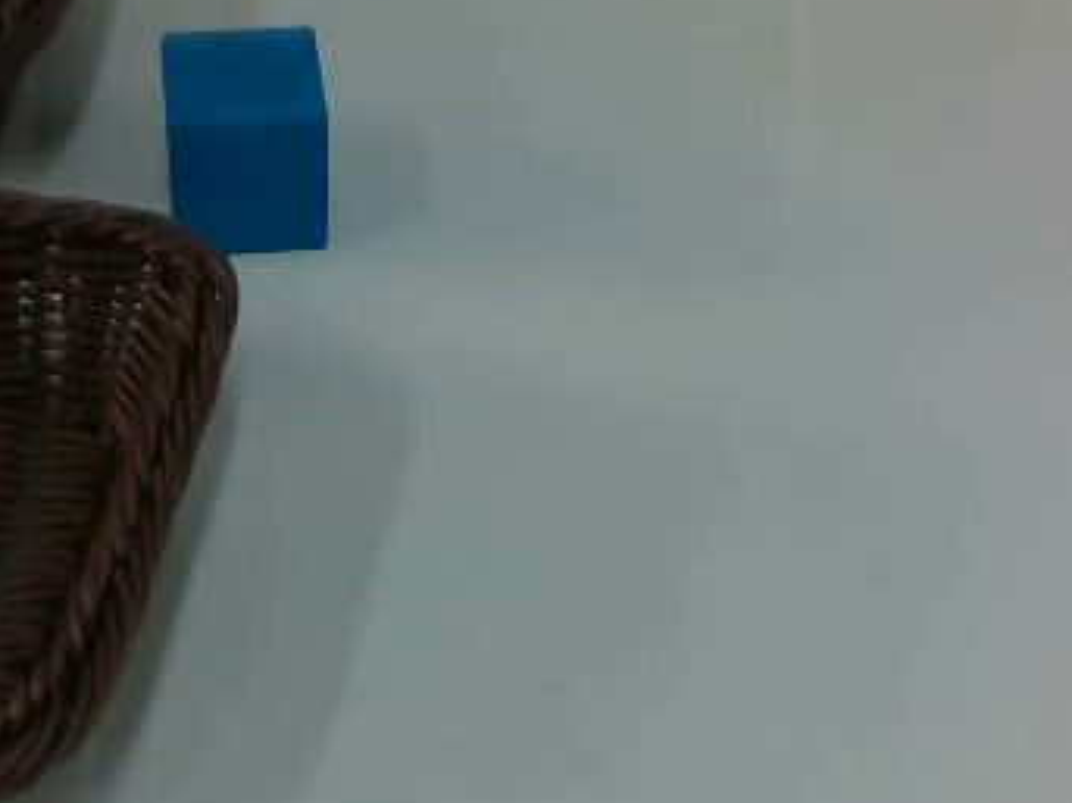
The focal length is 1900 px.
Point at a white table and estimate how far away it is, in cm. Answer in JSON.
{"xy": [761, 635], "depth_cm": 50.2}
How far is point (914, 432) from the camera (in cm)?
55.2
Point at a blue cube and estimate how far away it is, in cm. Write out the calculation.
Location: (245, 132)
Opposite edges: (242, 29), (253, 250)
Size in pixels = √((253 - 242)² + (250 - 29)²) = 221 px
Physical size ≈ 6.7 cm
Depth = focal length · physical size / size in pixels = 1900 · 6.7 / 221 = 57.6 cm
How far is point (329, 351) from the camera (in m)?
0.58
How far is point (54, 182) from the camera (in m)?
0.63
